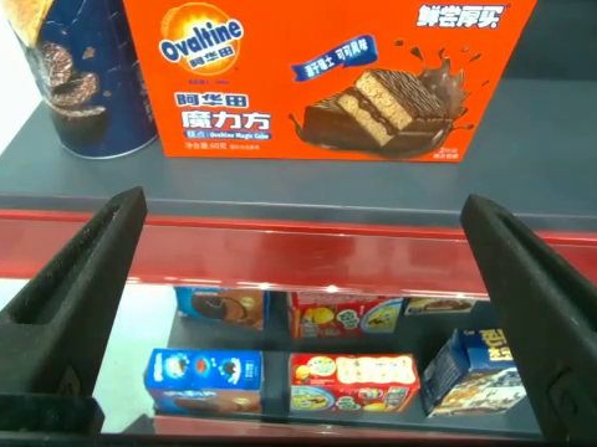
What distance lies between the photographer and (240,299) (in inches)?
22.47

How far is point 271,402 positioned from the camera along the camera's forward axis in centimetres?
52.3

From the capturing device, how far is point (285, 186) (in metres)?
0.23

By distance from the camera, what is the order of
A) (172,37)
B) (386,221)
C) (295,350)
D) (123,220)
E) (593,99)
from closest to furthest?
(123,220) → (172,37) → (386,221) → (593,99) → (295,350)

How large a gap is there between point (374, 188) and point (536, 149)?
110 millimetres

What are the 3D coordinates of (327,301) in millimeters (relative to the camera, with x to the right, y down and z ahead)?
(38, 103, 545)

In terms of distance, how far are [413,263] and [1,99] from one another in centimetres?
210.4

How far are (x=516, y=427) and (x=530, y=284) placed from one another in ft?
1.80

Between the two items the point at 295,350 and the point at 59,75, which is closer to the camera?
the point at 59,75

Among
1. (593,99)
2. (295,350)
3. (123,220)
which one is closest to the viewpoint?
(123,220)

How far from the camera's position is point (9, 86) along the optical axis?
5.835ft

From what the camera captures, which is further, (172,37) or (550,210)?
(550,210)

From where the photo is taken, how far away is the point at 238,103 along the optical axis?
217 millimetres

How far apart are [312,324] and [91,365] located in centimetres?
50.2

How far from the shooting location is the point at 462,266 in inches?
8.93

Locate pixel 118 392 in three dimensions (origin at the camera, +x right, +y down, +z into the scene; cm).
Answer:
(-44.5, 42.1, 97.6)

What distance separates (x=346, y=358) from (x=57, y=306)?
454 mm

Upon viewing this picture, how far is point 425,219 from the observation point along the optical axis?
0.733 feet

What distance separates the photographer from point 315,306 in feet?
1.80

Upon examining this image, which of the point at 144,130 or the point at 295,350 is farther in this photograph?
the point at 295,350

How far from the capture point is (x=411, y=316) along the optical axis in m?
0.61

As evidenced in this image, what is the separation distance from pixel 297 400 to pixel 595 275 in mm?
365

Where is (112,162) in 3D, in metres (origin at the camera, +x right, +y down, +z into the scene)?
(-0.112, -0.037, 0.239)
